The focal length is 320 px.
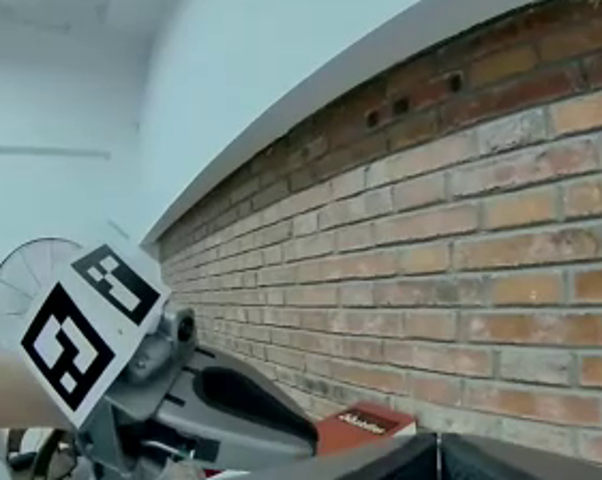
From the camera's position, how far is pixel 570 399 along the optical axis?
0.29 meters

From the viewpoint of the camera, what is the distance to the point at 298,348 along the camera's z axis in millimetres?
862

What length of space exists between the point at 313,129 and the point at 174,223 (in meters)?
1.48

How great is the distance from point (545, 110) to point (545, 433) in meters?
0.47

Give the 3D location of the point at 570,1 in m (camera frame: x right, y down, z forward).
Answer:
(0.332, -0.359, 0.291)

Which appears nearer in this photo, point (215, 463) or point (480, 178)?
point (215, 463)

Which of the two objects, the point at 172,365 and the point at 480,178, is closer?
the point at 172,365

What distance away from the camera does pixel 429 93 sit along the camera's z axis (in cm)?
50.6

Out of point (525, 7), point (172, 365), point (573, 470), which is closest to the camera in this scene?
point (573, 470)

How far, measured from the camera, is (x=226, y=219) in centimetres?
128.5

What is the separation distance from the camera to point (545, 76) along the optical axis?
33.3 cm

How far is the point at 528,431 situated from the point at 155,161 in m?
1.99

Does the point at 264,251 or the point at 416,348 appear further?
the point at 264,251

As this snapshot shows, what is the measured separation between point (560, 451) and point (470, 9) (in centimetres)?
64.8

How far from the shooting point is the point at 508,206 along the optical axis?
383 millimetres

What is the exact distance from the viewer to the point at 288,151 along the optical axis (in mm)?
900

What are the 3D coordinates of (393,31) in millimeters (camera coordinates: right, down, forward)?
(111, -311, 429)

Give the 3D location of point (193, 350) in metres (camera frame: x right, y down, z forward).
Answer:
(-0.082, 0.078, 0.246)

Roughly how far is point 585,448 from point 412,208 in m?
0.47

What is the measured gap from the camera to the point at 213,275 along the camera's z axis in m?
1.43

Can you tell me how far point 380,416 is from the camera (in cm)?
55.7

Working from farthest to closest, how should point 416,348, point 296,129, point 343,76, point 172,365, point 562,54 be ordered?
point 296,129
point 343,76
point 416,348
point 562,54
point 172,365

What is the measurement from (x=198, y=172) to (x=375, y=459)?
3.658 ft
